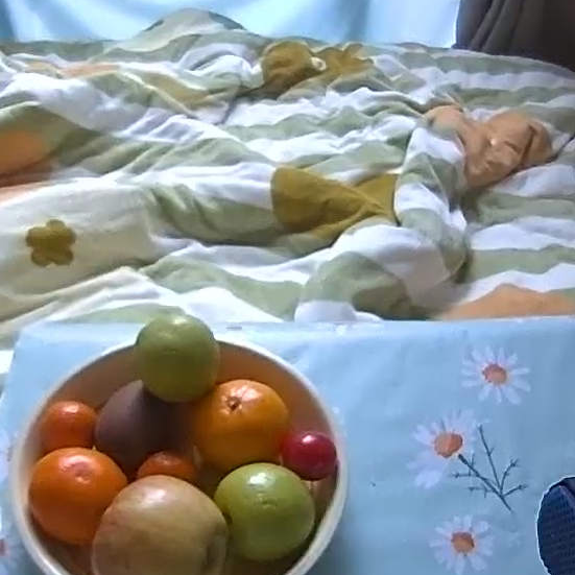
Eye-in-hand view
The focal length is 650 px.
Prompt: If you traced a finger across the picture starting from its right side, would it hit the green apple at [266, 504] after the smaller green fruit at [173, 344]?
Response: no

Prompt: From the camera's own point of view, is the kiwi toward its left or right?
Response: left

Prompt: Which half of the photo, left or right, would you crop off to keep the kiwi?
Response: right

